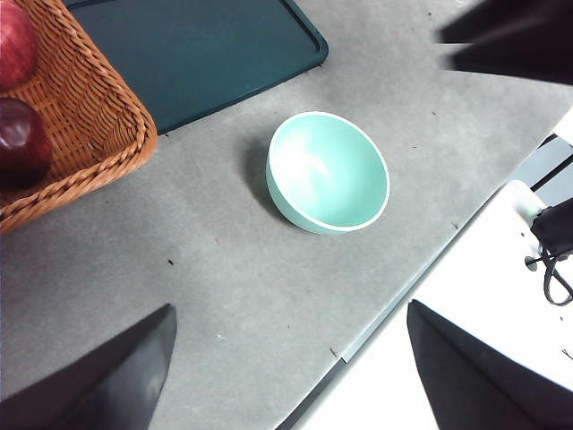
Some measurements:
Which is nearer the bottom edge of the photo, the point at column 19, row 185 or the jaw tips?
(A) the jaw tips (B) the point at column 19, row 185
(A)
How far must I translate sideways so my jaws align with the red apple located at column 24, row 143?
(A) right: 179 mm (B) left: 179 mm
(B)
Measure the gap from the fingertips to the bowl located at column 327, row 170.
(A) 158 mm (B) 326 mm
(B)
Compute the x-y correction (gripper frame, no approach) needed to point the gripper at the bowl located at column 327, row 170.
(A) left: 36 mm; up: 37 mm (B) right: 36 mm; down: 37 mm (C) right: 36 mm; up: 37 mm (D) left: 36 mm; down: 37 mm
(B)
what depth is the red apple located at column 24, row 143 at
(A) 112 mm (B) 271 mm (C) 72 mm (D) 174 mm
(B)
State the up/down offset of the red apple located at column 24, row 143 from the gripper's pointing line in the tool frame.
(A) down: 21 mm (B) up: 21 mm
(B)
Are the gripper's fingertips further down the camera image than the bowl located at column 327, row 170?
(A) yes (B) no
(A)
